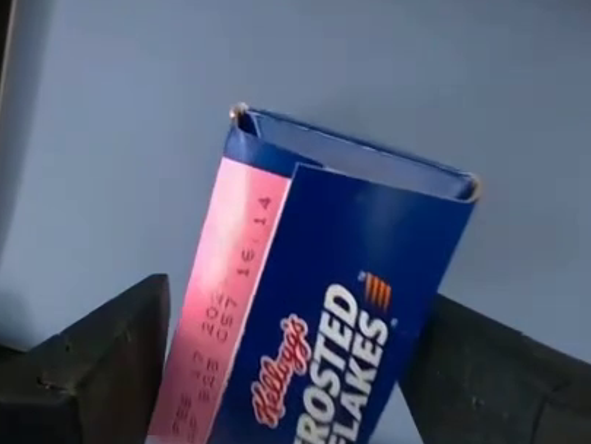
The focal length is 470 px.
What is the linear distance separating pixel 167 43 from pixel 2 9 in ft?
0.228

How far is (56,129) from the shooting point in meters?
0.196

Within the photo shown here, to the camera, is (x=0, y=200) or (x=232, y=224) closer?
(x=232, y=224)

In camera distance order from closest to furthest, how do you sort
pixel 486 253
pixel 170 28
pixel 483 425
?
pixel 483 425, pixel 170 28, pixel 486 253

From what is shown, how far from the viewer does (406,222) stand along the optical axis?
75mm

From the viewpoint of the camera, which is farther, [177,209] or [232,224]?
[177,209]

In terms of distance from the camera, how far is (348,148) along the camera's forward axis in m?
0.080

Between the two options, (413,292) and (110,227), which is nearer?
(413,292)

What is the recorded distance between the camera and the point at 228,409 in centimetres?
8.2

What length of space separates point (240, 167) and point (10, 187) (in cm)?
17.6

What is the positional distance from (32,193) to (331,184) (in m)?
0.180

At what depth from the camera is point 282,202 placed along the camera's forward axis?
0.074m

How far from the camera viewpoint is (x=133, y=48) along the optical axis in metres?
0.189

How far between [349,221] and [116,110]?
0.155 meters

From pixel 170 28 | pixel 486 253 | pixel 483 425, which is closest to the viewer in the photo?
pixel 483 425

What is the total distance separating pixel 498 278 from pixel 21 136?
216mm

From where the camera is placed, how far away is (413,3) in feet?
0.612

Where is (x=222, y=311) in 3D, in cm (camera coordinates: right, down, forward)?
(-1.2, 1.5, 7.9)

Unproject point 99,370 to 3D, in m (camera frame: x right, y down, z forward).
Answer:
(-0.027, 0.021, 0.063)

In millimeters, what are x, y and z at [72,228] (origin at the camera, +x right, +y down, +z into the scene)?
(-102, 3, 206)

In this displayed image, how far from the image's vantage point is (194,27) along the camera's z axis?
0.614 ft

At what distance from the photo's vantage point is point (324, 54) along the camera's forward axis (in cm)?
19.1

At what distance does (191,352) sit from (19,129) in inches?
6.58
